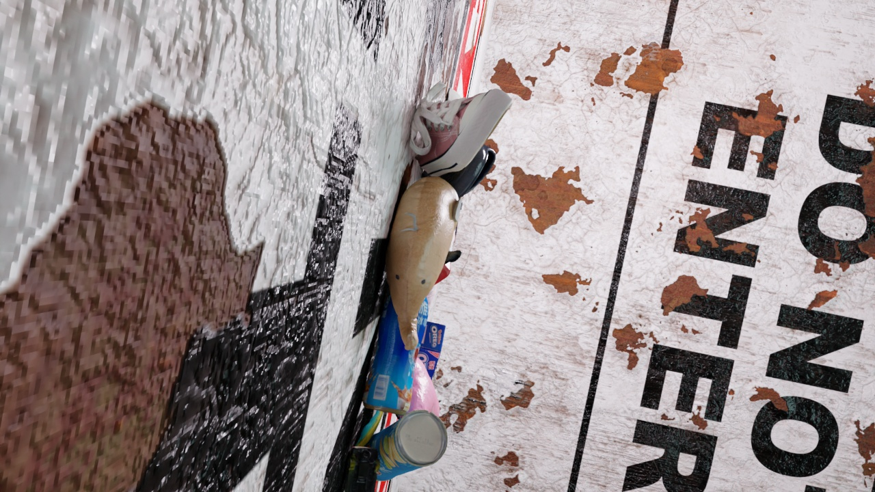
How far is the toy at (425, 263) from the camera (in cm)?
79.1
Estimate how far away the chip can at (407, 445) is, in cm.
86.6
